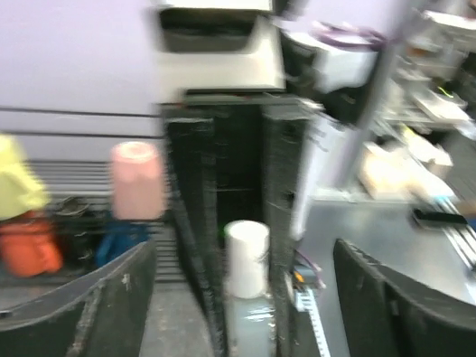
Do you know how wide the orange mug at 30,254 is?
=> 9.7 cm
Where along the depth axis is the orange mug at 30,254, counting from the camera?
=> 58.5 cm
